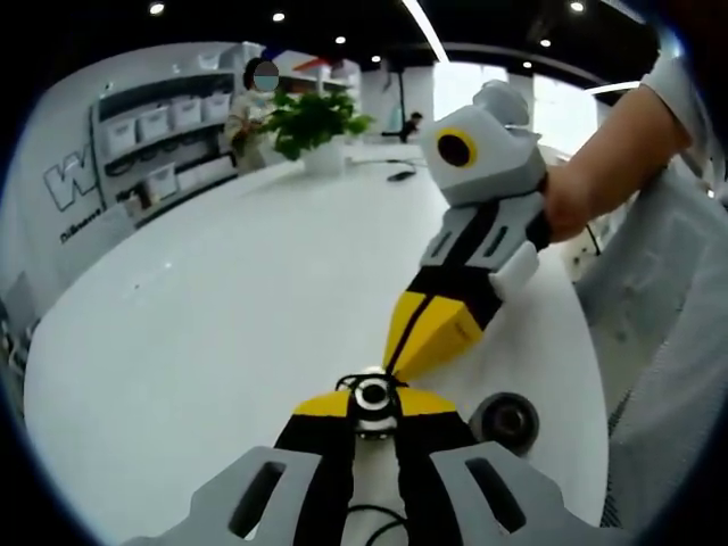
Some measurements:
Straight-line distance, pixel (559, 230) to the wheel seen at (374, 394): 18 centimetres.
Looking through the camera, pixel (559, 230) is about 14 centimetres away.
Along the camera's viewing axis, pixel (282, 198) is 52 centimetres out.
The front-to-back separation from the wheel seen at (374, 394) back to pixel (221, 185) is 76 centimetres.
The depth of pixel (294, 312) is 21 centimetres.
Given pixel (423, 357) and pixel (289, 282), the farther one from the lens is pixel (289, 282).
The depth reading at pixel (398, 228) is 33 centimetres.
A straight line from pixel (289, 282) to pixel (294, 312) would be 5 centimetres long.
